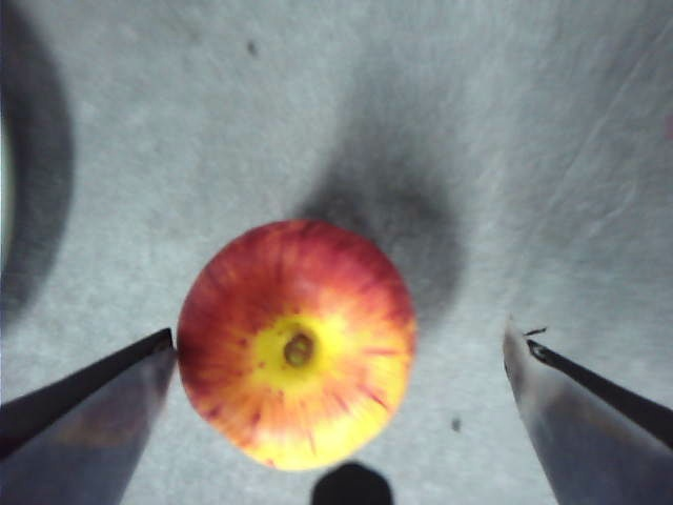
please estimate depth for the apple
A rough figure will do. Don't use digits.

One hundred twenty-six millimetres

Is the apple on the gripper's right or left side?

Left

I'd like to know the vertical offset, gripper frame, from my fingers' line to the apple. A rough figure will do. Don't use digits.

Up by nine millimetres

